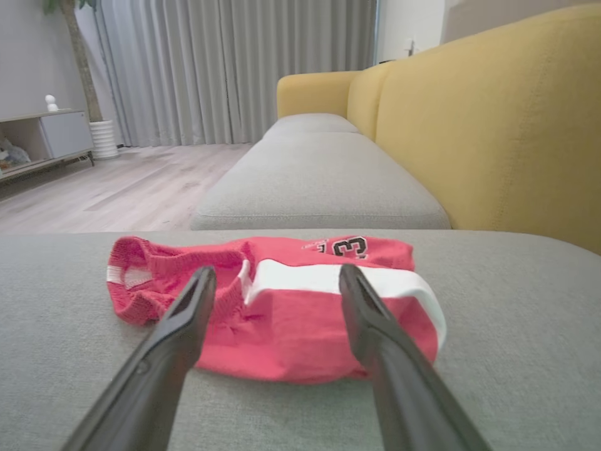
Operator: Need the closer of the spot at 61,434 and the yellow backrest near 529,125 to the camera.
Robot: the spot at 61,434
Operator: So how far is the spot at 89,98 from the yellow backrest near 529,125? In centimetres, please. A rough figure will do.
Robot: 356cm
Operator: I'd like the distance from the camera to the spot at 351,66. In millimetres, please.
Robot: 3451mm
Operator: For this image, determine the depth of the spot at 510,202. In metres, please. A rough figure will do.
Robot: 0.57m
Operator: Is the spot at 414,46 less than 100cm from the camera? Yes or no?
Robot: no
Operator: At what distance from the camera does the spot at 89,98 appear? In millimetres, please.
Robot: 2900mm
